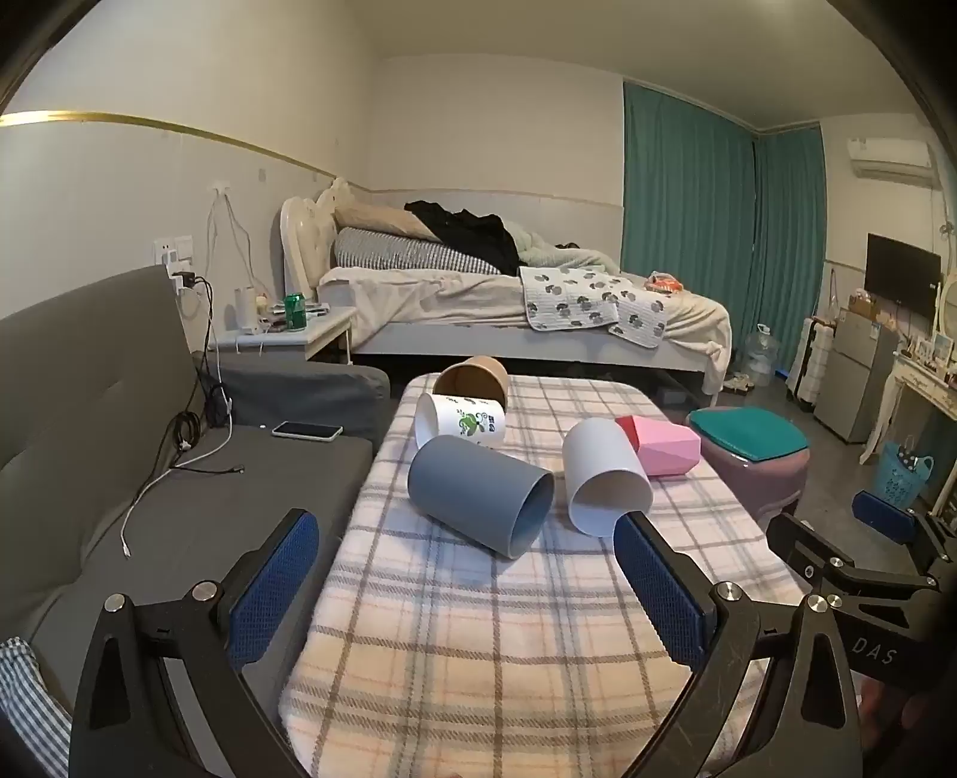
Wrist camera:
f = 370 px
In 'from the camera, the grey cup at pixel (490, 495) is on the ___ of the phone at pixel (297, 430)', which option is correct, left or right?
Right
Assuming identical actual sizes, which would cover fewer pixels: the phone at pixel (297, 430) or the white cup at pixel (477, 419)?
The phone
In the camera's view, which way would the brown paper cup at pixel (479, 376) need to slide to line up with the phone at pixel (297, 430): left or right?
Left
